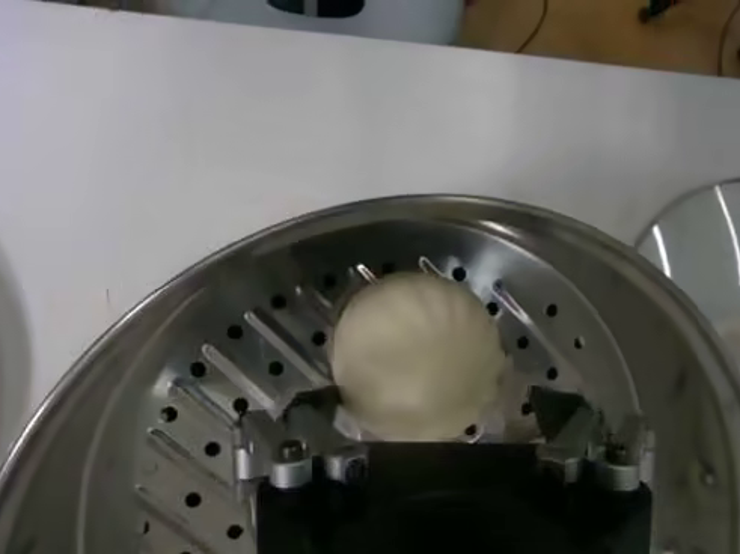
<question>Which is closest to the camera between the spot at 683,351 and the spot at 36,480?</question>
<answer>the spot at 36,480</answer>
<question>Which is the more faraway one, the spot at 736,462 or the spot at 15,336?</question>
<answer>the spot at 15,336</answer>
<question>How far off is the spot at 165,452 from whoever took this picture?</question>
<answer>22.6 centimeters</answer>
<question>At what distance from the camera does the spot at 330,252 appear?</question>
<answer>22.5 centimeters</answer>
